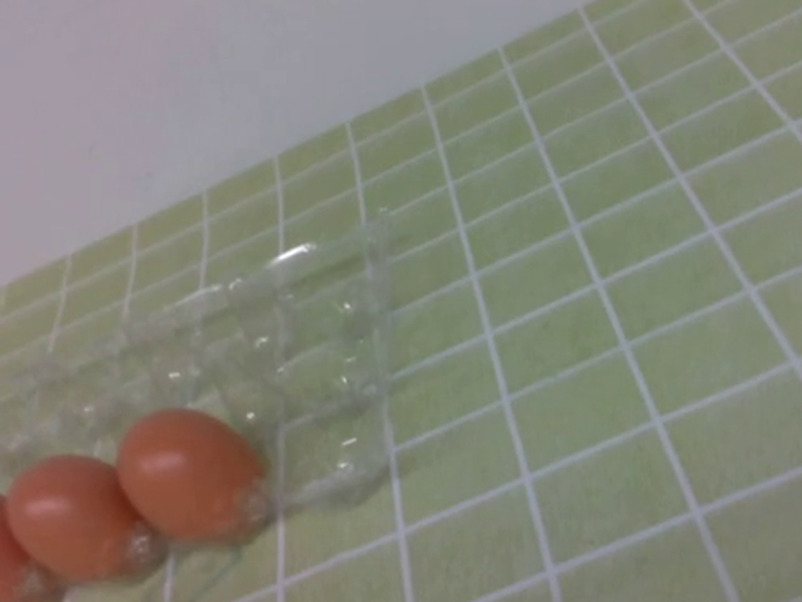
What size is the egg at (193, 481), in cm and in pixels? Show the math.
Actual size ≈ 4.6 cm
Endpoints: (193, 409), (193, 540)
Apparent size = 540 - 409 = 131 px
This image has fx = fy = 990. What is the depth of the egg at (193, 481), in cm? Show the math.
Depth = focal length × actual size / apparent size = 990 × 4.6 / 131 = 34.8 cm
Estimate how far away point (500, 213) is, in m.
0.447
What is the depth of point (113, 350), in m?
0.504
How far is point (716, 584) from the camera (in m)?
0.280
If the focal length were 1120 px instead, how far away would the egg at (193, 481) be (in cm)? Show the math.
Depth = focal length × actual size / apparent size = 1120 × 4.6 / 131 = 39.3 cm
